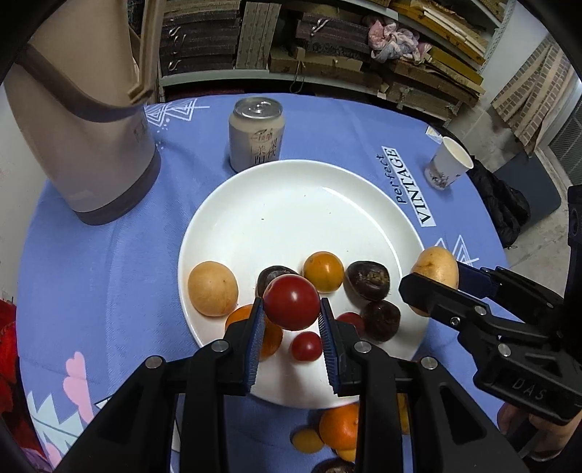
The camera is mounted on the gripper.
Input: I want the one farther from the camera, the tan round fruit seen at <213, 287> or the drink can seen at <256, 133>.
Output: The drink can.
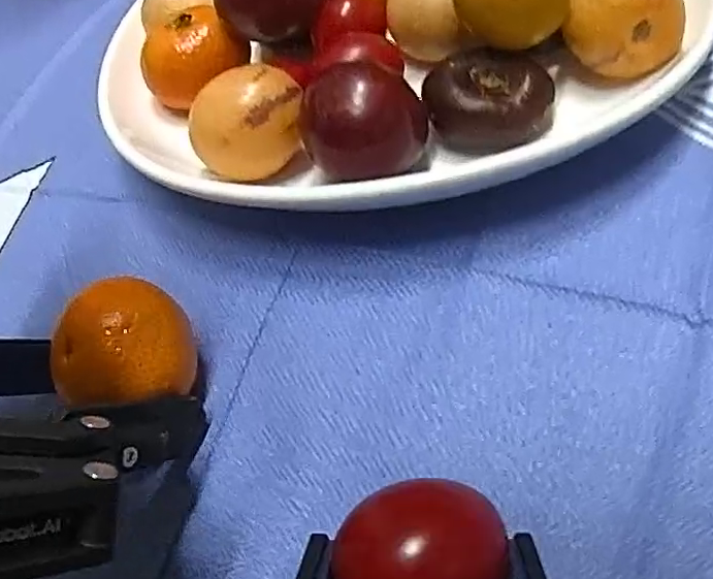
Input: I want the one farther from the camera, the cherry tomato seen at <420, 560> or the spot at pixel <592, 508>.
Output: The spot at pixel <592, 508>.
